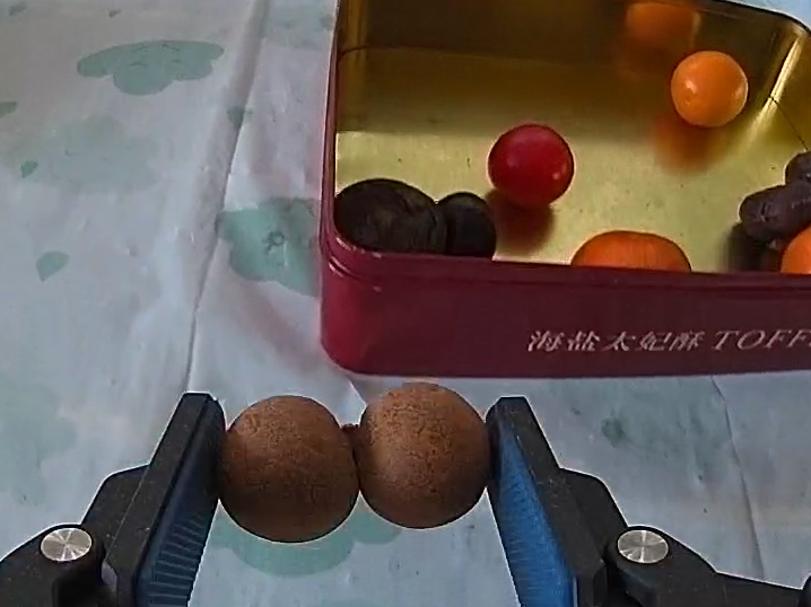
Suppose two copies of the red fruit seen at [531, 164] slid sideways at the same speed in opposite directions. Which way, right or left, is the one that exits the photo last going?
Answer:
left
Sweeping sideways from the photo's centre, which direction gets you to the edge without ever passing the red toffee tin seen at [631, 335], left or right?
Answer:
left
